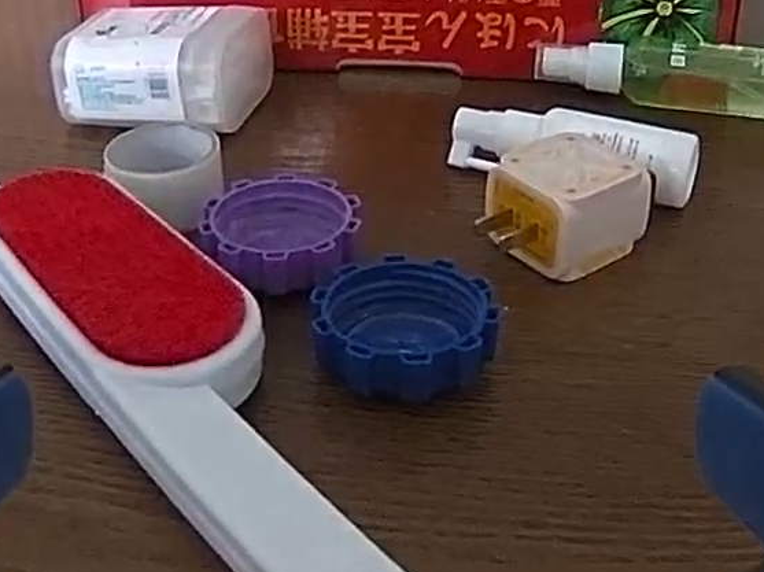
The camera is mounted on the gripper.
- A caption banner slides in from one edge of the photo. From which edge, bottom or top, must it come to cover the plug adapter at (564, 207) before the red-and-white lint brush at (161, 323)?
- Top.
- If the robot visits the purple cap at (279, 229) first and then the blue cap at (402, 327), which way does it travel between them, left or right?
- Right.
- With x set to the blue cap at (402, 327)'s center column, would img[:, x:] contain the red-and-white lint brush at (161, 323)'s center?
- No.
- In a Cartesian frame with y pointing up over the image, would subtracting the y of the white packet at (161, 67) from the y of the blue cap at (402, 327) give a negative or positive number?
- Negative.
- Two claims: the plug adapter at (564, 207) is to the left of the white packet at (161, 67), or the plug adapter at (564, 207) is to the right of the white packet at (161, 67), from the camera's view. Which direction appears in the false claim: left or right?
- Left.
